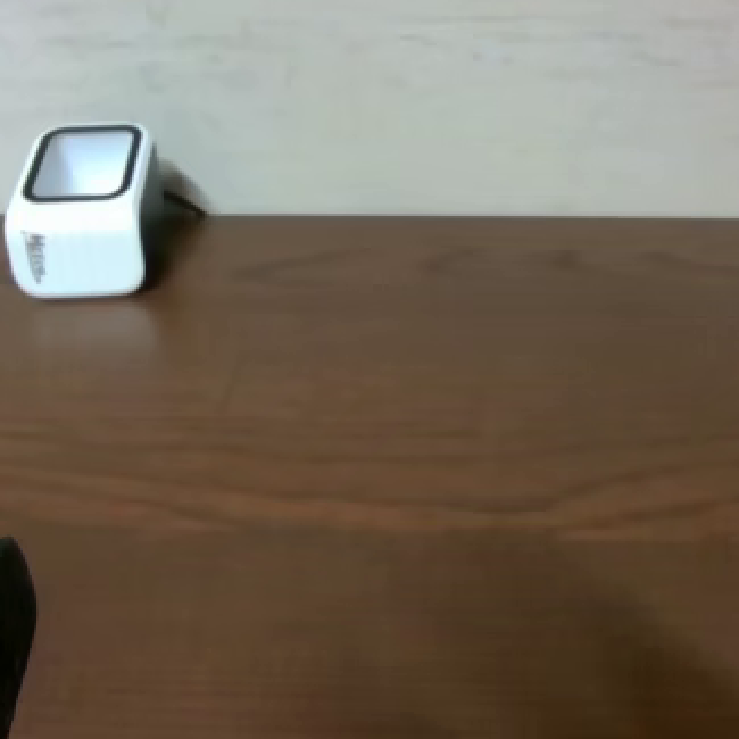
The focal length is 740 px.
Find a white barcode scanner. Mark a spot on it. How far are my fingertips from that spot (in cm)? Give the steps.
Where the fingertips would meet: at (392, 597), depth: about 9.5 cm
White barcode scanner: at (73, 212), depth: about 46.4 cm
Ahead = object depth - fingertip depth = 46.4 - 9.5 = 36.9 cm
Right of the fingertips: about -20.2 cm
Down from the fingertips: about -10.7 cm
Distance = sqrt(ahead^2 + right^2 + down^2) = sqrt(36.9^2 + (-20.2)^2 + (-10.7)^2) = 43.4 cm
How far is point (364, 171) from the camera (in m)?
0.587
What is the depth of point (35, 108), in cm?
57.4
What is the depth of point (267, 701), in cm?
25.3
